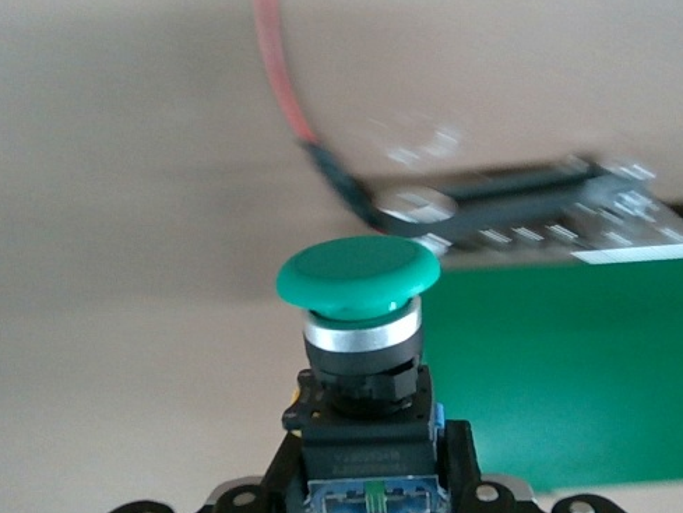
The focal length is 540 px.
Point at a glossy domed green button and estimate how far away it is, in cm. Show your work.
Location: (362, 276)
Opposite edges: (278, 278), (437, 278)
Apparent size = 437 - 278 = 159 px
Physical size ~ 3.7 cm
Depth = focal length * physical size / apparent size = 540 * 3.7 / 159 = 12.6 cm
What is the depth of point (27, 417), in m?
0.354
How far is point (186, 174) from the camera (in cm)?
28.1
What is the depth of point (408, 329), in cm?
12.4
